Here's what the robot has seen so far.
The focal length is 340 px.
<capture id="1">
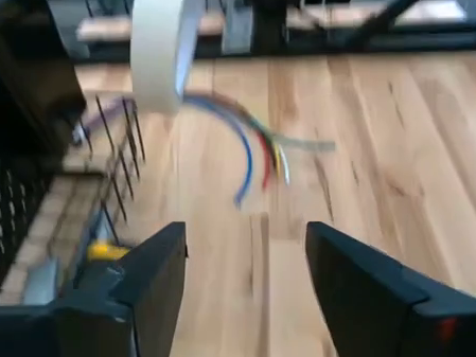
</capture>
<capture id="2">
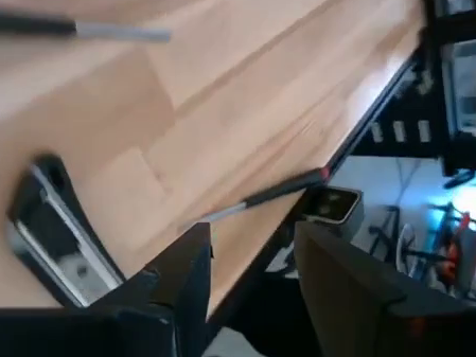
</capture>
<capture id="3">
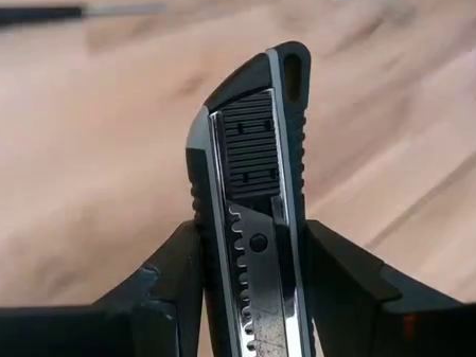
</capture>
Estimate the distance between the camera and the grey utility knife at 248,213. 0.091m
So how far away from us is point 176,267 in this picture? 0.072m
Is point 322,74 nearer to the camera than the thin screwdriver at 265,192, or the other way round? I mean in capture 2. the thin screwdriver at 265,192
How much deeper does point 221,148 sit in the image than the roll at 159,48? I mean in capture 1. 0.322m
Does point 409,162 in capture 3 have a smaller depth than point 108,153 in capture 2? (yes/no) no
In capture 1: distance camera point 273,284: 0.340m
